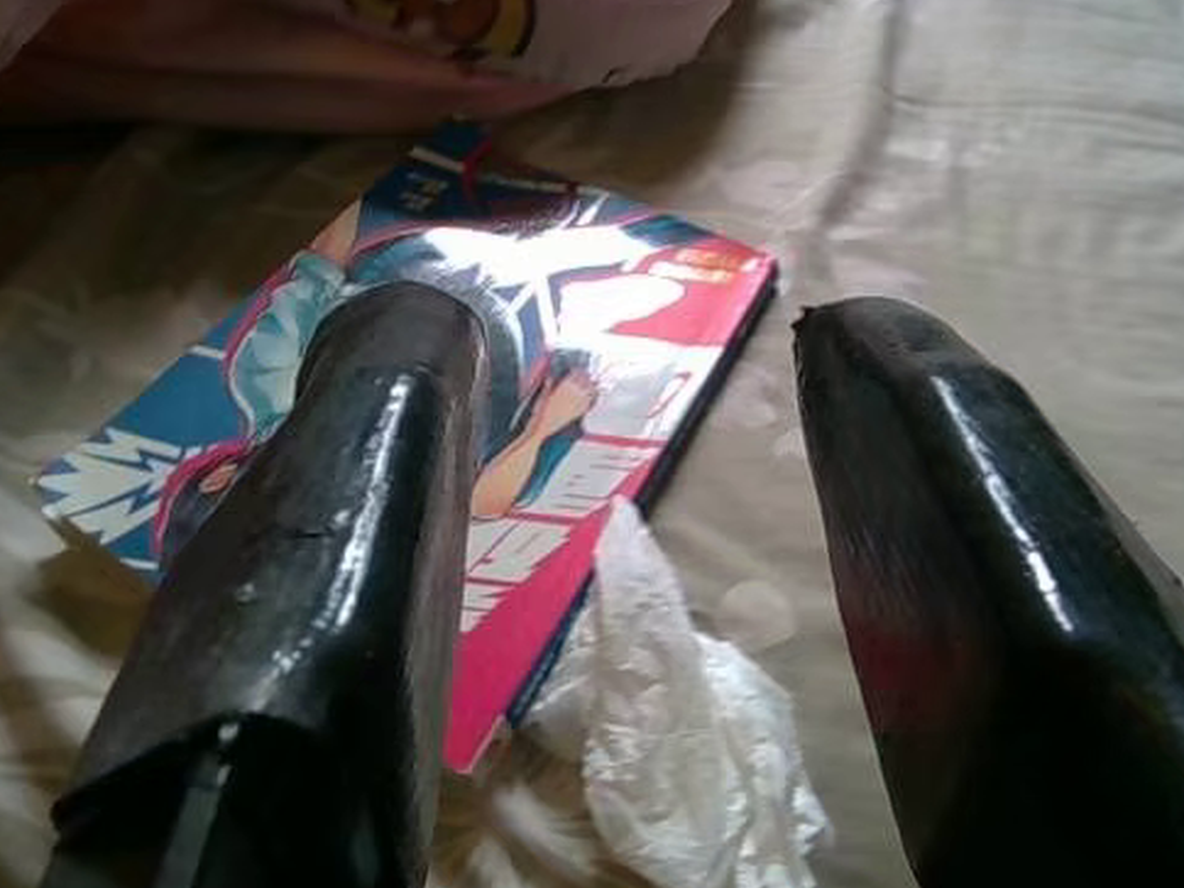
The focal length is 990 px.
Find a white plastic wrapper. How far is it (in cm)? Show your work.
Location: (671, 720)
Edge pixels: (588, 802), (755, 666)
Size in pixels = sqrt((755 - 588)**2 + (802 - 666)**2) = 215 px
Actual size ~ 5.2 cm
Distance from the camera = focal length * actual size / size in pixels = 990 * 5.2 / 215 = 23.9 cm
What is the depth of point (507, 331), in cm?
34.7
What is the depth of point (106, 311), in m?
0.344
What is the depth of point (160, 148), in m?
0.398
